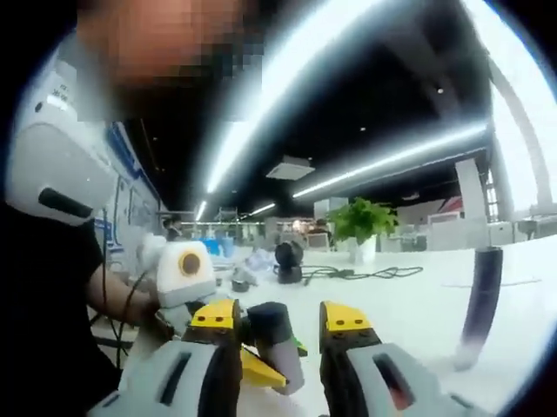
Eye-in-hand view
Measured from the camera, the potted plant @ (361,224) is seventy-eight centimetres away.
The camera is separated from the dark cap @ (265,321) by ten centimetres.
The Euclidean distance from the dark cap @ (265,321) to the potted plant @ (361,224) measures seventy-seven centimetres.
